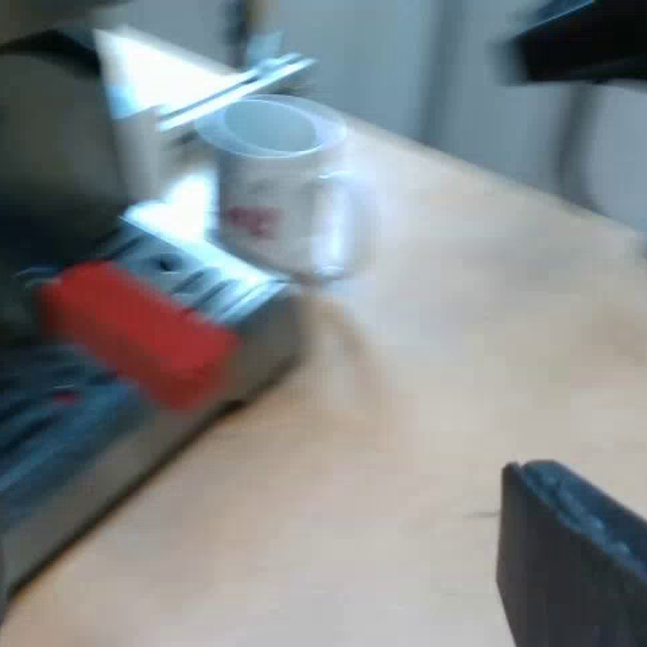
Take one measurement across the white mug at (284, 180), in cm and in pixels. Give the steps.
Real size: about 12.3 cm
Endpoints: (269, 95), (303, 278)
Size in pixels = sqrt((303 - 269)^2 + (278 - 95)^2) = 186 px
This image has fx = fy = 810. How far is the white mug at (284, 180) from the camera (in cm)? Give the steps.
Depth = focal length * real size / size in pixels = 810 * 12.3 / 186 = 53.6 cm
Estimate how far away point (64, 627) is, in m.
0.35
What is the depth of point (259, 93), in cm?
71.6
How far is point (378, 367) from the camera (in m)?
0.49
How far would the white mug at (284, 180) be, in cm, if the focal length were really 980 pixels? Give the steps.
Depth = focal length * real size / size in pixels = 980 * 12.3 / 186 = 64.8 cm
